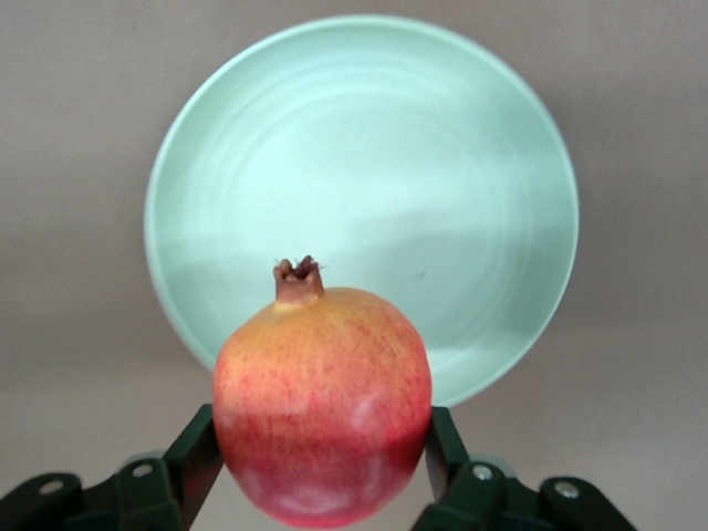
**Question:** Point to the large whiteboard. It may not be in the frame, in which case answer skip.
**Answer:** skip

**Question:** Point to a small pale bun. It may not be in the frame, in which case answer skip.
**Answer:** skip

